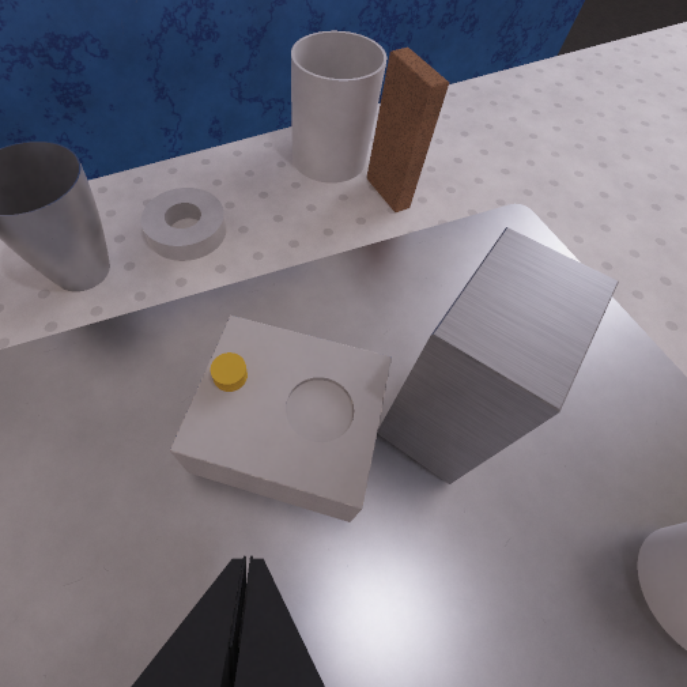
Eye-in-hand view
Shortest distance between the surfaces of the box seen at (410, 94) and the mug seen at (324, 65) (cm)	0.8 cm
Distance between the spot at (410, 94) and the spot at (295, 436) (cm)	27.3 cm
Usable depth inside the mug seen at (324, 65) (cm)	10.0 cm
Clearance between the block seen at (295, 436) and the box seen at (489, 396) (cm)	0.5 cm
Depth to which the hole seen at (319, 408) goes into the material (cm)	0.4 cm
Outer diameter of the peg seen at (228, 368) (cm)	2.1 cm
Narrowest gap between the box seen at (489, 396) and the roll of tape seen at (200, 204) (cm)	20.3 cm
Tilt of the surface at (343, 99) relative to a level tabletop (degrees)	89°
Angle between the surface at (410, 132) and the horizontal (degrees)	89°
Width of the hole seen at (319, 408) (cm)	4.0 cm
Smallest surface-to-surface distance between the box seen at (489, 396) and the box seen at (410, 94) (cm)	15.2 cm
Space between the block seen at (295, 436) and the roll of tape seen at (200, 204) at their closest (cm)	10.2 cm
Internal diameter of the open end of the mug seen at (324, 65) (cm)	7.7 cm
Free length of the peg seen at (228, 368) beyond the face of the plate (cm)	1.1 cm
